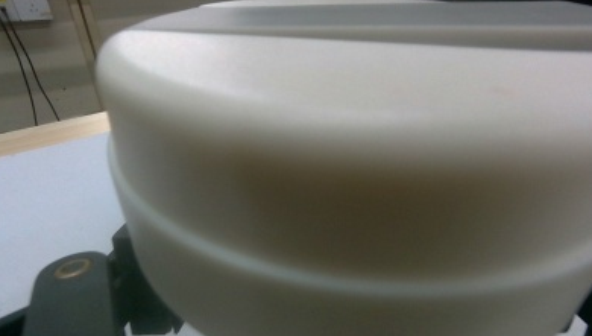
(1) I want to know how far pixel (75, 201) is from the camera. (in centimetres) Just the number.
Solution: 23.8
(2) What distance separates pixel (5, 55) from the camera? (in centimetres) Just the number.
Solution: 106.2
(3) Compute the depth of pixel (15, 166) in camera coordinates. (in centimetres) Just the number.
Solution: 26.8
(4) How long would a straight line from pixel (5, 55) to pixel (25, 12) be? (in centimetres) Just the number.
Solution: 15.0
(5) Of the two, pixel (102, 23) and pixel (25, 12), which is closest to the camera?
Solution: pixel (25, 12)
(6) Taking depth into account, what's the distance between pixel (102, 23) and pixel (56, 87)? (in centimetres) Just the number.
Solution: 28.4
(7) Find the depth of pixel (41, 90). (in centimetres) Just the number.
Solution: 116.6
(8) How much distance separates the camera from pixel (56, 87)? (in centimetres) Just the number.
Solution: 120.3
